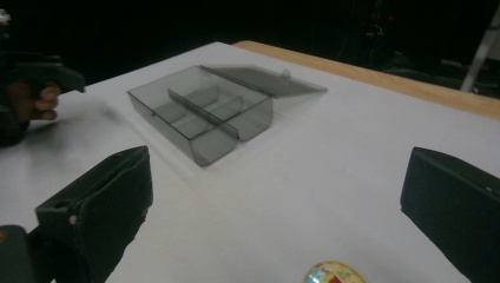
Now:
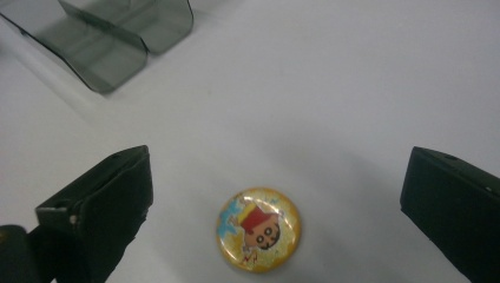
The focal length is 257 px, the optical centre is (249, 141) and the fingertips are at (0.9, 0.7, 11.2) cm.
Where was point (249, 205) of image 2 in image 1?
[329, 274]
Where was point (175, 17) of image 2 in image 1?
[256, 114]
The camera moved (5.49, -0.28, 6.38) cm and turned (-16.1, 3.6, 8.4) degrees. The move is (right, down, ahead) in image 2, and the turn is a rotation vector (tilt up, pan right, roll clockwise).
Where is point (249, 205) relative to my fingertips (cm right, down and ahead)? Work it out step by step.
In image 1: (329, 274)
Lens distortion: small
With the camera's turn undone = (329, 274) rotated by (16.1, -3.6, -8.4) degrees = (317, 181)
Disparity in x = 317 - 249 = 68 px
Pixels from centre = 317 - 249 = 68 px
Depth = (focal length · move right - pixels from centre · move ahead) / disparity = (257 · 5.49 - 68 · 6.38) / 68 = (1410.93 - 433.84) / 68 = 977.09 / 68 = 14.4 cm
Right of the camera = (x - centre x) · depth / focal length = (249 - 249) · 14.4 / 257 = 0.0 cm
Down from the camera = (y - centre y) · depth / focal length = (205 - 141) · 14.4 / 257 = 3.6 cm
Offset = (right, down, depth) - fingertips = (0.0, 3.6, 14.4) - (0.9, 0.7, 11.2) = (-0.9, 2.9, 3.2) cm
Is that point where the fingertips would close? no
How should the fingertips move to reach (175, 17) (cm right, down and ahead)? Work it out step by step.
In image 1: (256, 114)
Lens distortion: small
With the camera's turn undone = (256, 114) rotated by (16.1, -3.6, -8.4) degrees = (230, 37)
Disparity in x = 230 - 175 = 55 px
Pixels from centre = 230 - 249 = -19 px
Depth = (focal length · move right - pixels from centre · move ahead) / disparity = (257 · 5.49 - (-19) · 6.38) / 55 = (1410.93 - (-121.22)) / 55 = 1532.15 / 55 = 27.9 cm
Right of the camera = (x - centre x) · depth / focal length = (175 - 249) · 27.9 / 257 = -8.0 cm
Down from the camera = (y - centre y) · depth / focal length = (17 - 141) · 27.9 / 257 = -13.5 cm
Offset = (right, down, depth) - fingertips = (-8.0, -13.5, 27.9) - (0.9, 0.7, 11.2) = (-8.9, -14.2, 16.7) cm
Is that point where the fingertips would close? no
